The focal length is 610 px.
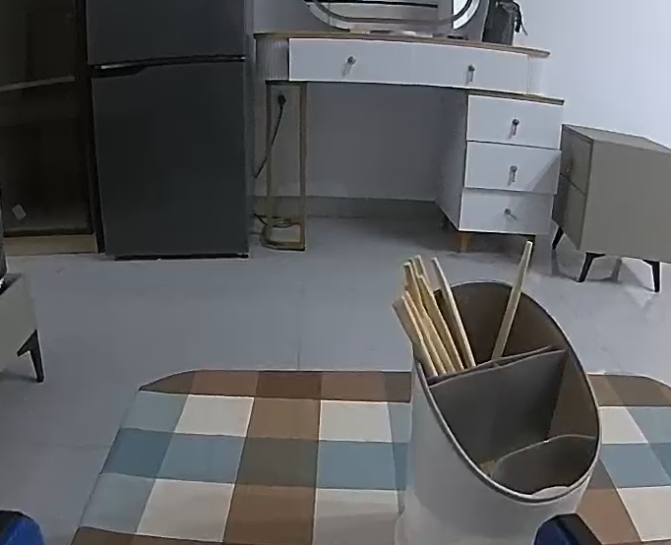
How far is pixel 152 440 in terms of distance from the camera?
48.3 centimetres

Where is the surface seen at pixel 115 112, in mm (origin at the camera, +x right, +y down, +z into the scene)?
(-658, -505, 1732)

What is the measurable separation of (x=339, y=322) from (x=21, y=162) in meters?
1.24

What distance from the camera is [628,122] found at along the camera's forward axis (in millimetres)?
2340

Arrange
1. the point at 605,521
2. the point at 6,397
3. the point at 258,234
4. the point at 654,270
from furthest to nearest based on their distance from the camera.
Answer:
1. the point at 258,234
2. the point at 654,270
3. the point at 6,397
4. the point at 605,521

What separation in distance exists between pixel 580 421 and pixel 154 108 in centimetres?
167.0

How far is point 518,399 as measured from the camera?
346 mm

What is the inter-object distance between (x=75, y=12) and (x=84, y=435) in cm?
135.3

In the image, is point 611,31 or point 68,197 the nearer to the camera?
point 68,197

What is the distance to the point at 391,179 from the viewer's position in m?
2.43

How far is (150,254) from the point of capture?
191.6 cm

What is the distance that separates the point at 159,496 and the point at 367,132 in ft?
6.86

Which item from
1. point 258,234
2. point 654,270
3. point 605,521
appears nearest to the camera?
point 605,521

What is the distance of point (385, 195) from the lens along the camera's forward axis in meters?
2.46

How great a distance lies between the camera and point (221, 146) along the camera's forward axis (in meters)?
1.81

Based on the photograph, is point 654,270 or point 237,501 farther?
point 654,270

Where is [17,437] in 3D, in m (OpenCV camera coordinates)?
(-0.601, 0.299, 1.004)

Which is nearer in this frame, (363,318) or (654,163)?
(363,318)

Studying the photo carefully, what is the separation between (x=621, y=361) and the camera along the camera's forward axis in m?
1.40

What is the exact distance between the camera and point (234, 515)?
0.40 m

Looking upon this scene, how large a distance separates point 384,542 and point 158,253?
5.468 feet

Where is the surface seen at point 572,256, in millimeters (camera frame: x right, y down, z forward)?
(881, -79, 2148)

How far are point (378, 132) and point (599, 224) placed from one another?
95.1 cm
